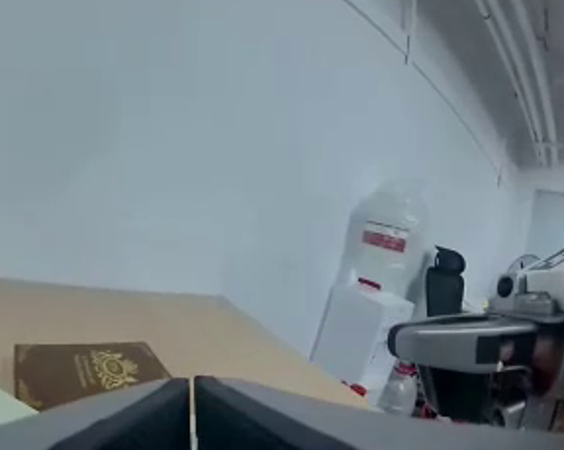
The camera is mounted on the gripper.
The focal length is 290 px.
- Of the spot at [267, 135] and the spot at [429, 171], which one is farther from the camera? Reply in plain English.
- Of the spot at [429, 171] and the spot at [267, 135], the more distant from the viewpoint is the spot at [429, 171].
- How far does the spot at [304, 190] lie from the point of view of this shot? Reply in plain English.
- In camera coordinates, the spot at [304, 190] has a depth of 1.21 m.
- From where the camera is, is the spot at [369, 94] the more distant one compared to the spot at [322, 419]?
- yes
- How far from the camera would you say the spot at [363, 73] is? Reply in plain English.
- The spot at [363, 73] has a depth from the camera of 1.37 m.
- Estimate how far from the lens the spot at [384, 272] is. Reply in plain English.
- The z-distance from the camera to the spot at [384, 272] is 1.34 m.
